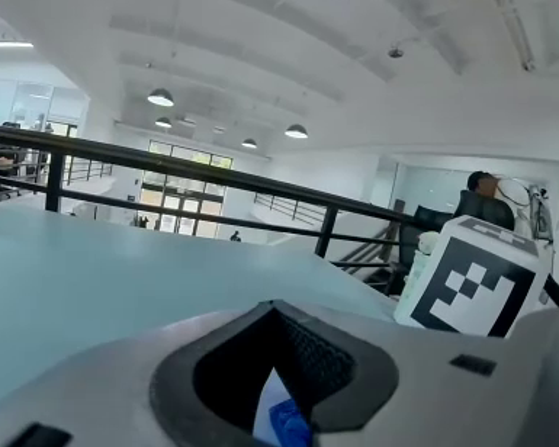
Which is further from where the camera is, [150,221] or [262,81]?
[150,221]

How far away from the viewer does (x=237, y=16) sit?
2647 mm

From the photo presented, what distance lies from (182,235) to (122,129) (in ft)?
22.209

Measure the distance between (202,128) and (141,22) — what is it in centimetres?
354.9

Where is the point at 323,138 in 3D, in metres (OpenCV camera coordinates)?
(1.222, -2.216, 5.644)

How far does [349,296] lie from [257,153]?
663.7cm

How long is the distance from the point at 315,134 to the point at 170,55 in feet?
13.705

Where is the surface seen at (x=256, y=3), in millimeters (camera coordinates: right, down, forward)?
(-129, -3268, 2332)

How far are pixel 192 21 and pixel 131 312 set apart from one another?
179.68 inches

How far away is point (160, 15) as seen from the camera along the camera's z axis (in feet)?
7.854

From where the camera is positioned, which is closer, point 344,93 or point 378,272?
point 378,272

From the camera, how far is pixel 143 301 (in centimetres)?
32.3

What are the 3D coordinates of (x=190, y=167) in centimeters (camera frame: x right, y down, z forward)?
(-37.6, -24.1, 86.2)

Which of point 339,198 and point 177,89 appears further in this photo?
point 177,89

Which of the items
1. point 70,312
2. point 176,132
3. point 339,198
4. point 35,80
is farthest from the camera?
point 176,132

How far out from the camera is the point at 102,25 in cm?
214.9

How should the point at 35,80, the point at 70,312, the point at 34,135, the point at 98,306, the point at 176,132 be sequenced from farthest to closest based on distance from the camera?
the point at 176,132
the point at 35,80
the point at 34,135
the point at 98,306
the point at 70,312

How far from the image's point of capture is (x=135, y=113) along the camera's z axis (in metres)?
4.982

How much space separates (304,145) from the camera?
19.769 feet

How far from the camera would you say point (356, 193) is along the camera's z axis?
504.1 centimetres

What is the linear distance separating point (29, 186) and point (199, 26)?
13.655 feet

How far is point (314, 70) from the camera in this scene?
407.1cm

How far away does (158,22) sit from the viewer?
2561mm
